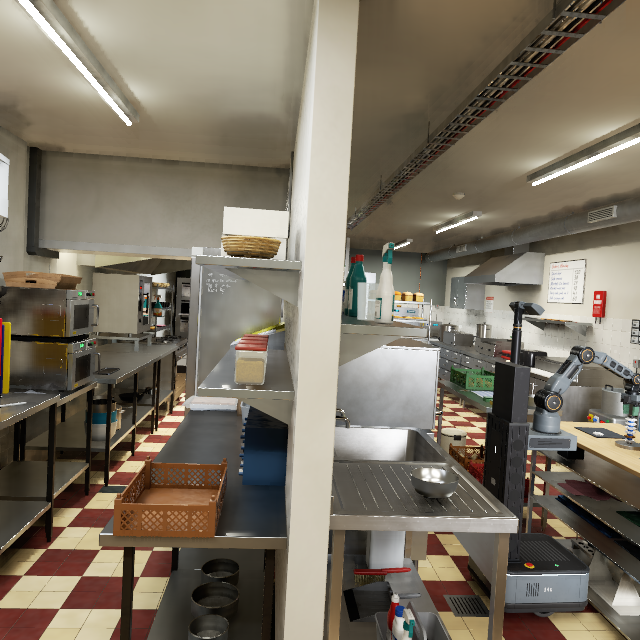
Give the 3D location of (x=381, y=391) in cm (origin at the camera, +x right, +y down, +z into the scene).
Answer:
(33.4, 38.8, 295.6)

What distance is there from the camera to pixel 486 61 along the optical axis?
228.0cm

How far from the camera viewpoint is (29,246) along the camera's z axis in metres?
4.21

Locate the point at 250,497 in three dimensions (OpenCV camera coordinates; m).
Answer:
(-0.258, 0.660, 2.025)

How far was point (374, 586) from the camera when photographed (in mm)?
2580

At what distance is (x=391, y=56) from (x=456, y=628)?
2.66 meters

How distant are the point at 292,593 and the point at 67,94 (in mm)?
2762

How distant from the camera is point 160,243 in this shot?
4373mm

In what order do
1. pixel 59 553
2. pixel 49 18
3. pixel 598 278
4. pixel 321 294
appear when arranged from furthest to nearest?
pixel 598 278, pixel 59 553, pixel 49 18, pixel 321 294

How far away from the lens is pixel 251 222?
79.50 inches

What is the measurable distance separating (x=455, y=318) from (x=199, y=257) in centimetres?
947.1

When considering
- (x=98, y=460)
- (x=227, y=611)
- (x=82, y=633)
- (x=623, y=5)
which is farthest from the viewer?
(x=98, y=460)

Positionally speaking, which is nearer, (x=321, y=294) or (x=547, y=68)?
(x=321, y=294)

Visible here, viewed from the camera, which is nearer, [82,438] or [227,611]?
[227,611]

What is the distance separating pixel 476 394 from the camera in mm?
4276

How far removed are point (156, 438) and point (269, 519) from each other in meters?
4.19

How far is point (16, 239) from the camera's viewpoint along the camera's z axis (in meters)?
3.96

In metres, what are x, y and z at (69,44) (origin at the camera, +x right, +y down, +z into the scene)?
(-1.024, -1.126, 2.226)

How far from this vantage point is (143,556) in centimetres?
319.4

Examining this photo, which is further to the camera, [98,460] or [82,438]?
[98,460]

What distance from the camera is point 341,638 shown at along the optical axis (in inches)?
87.04

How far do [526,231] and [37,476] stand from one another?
5.58 meters

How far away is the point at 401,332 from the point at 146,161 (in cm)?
336.3
